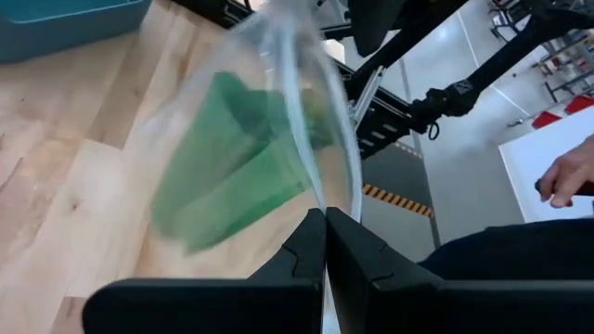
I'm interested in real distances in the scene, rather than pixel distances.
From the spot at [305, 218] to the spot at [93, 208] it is 36.1 cm.
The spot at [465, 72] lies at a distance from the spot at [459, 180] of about 186.7 cm.
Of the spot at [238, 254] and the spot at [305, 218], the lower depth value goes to the spot at [305, 218].
